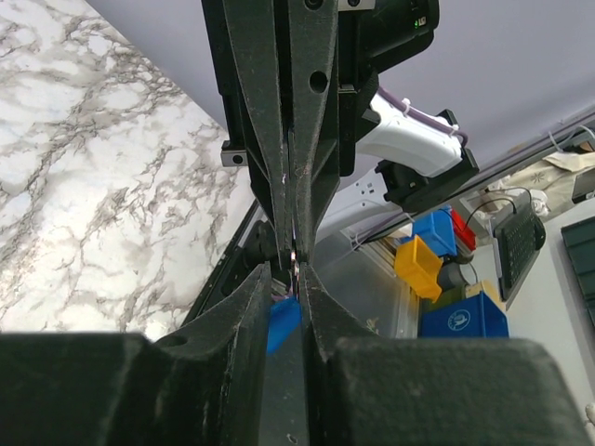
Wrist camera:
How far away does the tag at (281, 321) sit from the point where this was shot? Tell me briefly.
14.5 centimetres or so.
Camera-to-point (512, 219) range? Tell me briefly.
It's roughly 77.5 centimetres from the lens.
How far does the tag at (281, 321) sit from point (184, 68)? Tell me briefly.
82.2 centimetres
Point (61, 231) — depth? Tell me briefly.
Roughly 53.4 centimetres from the viewpoint.
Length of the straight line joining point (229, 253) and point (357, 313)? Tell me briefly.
Just about 37.3 centimetres.
